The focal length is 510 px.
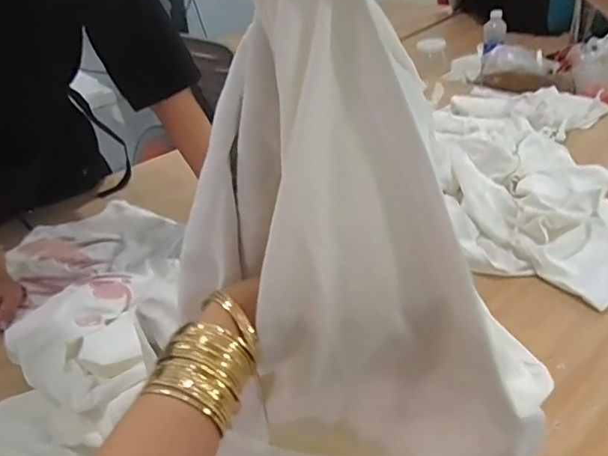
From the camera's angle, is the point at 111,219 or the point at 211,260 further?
the point at 111,219

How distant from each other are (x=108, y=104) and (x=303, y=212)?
0.99m

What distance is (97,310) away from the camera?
2.519 feet

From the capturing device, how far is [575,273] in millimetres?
746

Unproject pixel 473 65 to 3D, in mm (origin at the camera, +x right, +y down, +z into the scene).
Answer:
(548, -511, 1667)

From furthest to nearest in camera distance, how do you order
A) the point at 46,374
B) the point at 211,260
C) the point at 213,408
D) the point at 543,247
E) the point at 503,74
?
the point at 503,74, the point at 543,247, the point at 46,374, the point at 211,260, the point at 213,408

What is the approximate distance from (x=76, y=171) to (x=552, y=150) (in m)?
0.99

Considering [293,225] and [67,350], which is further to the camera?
[67,350]

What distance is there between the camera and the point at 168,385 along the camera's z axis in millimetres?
265

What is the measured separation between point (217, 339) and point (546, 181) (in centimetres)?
72.2

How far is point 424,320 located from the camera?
1.041 ft

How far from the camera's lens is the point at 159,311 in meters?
0.40

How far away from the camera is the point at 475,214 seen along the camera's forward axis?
2.803ft

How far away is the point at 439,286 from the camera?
0.30 metres

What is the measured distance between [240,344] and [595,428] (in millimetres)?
481

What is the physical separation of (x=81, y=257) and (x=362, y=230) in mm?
796

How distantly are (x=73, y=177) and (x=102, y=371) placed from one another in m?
0.60

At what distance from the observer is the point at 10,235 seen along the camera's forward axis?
1117 mm

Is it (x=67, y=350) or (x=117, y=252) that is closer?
(x=67, y=350)

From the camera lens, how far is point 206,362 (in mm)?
281

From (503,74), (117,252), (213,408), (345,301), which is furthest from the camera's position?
(503,74)

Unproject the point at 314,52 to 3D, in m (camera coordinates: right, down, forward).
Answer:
(0.006, -0.081, 0.253)

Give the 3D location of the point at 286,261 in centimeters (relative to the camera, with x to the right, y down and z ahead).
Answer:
(-0.9, 2.0, 27.9)
